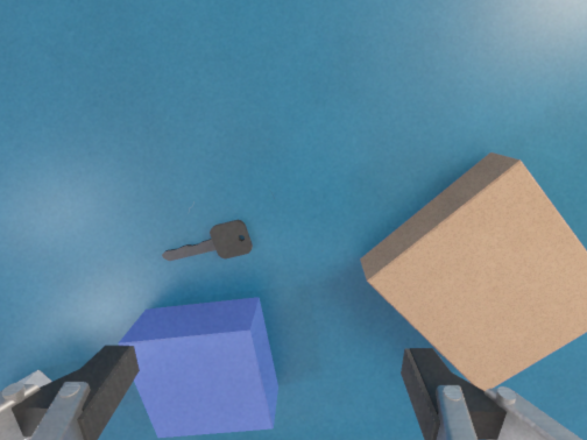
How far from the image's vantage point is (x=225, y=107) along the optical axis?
172mm

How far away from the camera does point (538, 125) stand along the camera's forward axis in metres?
0.165

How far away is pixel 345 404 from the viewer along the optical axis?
234mm

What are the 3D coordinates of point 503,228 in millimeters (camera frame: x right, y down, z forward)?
(102, 4, 156)

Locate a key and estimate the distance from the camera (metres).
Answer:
(218,242), 0.193 metres

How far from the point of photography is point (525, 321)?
0.172 m

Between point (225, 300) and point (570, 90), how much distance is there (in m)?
0.219

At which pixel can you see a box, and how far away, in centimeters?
(205, 368), 18.5 centimeters

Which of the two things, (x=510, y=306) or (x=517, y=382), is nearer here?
(x=510, y=306)

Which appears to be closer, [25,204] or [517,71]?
[517,71]

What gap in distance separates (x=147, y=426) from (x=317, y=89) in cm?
27.0

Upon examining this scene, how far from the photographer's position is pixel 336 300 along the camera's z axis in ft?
0.674

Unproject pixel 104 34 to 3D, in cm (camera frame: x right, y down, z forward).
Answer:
(-9.0, -8.8, 16.4)

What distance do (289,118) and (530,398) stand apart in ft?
0.836

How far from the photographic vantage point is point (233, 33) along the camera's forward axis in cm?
16.0

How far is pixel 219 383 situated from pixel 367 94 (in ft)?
0.584

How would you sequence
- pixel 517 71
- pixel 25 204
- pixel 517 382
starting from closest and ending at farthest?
pixel 517 71 → pixel 25 204 → pixel 517 382

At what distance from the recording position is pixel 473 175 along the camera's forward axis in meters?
0.167

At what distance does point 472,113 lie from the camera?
166mm
